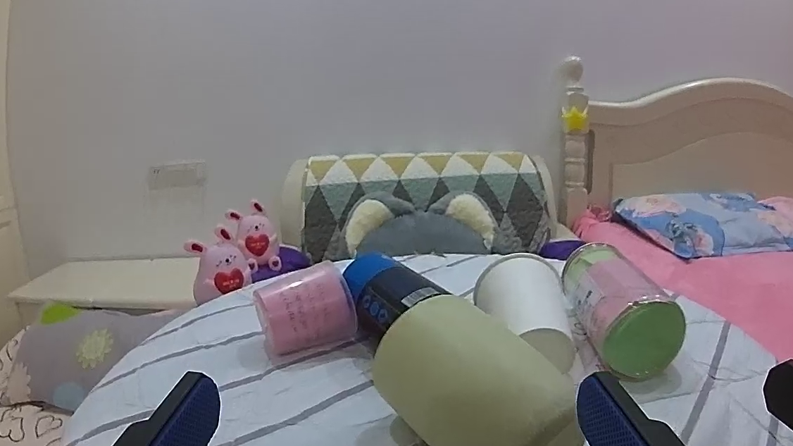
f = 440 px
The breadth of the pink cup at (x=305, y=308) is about 7.2 centimetres.
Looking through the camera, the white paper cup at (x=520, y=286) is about 29.6 centimetres away.
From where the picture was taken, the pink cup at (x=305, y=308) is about 32.3 centimetres away.
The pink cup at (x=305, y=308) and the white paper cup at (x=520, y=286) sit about 15.9 centimetres from each other.
